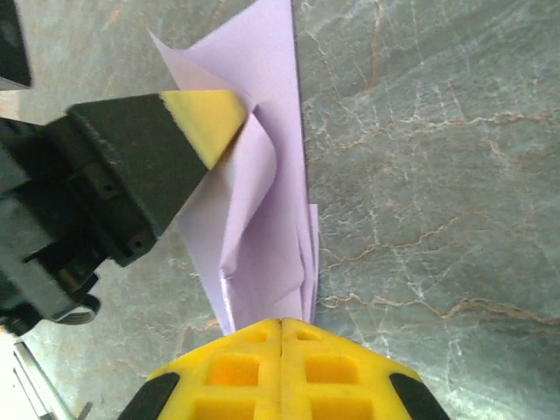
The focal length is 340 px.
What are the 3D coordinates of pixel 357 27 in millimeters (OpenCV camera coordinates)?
(28, -67, 127)

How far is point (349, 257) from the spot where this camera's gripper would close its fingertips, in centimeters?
4.7

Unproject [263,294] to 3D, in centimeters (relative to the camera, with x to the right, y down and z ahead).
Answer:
(-0.9, 4.1, 16.1)

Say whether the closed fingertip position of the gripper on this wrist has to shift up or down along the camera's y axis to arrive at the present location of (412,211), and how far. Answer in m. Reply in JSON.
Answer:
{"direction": "up", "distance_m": 0.034}

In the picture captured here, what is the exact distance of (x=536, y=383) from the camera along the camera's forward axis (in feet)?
0.299

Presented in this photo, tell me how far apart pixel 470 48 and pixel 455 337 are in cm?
8.8

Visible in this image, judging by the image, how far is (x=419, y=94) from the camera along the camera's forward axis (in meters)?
0.111

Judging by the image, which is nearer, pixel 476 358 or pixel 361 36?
pixel 476 358

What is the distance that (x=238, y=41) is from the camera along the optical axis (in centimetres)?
17.0

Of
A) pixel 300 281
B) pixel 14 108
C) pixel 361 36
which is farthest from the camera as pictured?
pixel 14 108

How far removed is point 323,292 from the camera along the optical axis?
13.9 cm

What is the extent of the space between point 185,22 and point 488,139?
7.28 inches

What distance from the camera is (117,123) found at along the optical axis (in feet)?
0.428

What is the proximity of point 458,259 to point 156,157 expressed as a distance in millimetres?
114

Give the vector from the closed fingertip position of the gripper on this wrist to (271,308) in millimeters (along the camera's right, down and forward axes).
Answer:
(-6, 12, 64)

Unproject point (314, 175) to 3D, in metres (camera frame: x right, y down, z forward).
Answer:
(0.013, -0.013, 0.141)

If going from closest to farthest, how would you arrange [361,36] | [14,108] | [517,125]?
[517,125] → [361,36] → [14,108]

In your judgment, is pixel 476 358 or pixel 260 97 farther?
pixel 260 97

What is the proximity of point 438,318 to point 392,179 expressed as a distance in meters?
0.048

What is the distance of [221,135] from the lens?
5.82 inches

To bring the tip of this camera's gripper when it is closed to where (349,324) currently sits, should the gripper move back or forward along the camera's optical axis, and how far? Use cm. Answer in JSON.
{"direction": "forward", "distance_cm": 3.7}

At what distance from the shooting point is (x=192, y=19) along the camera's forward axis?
0.658 ft

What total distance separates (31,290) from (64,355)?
35.2 centimetres

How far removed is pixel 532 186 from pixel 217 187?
13.8 centimetres

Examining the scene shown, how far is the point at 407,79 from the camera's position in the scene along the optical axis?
0.114 meters

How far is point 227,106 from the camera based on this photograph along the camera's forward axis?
15.4 centimetres

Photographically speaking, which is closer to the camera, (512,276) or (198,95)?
(512,276)
